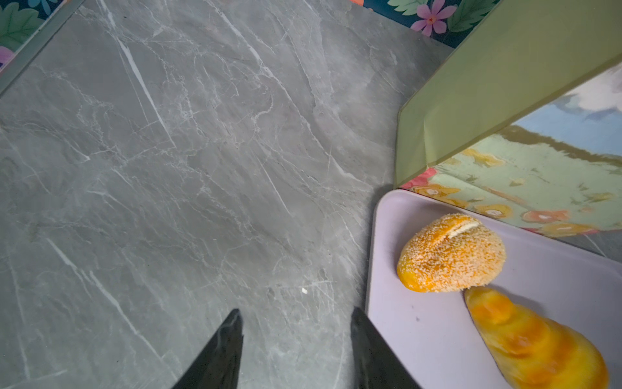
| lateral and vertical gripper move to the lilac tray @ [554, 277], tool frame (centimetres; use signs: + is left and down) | -31.3, 11.2 |
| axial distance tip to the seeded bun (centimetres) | 8.0 |
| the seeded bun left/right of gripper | right |
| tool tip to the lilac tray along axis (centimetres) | 12.9 |
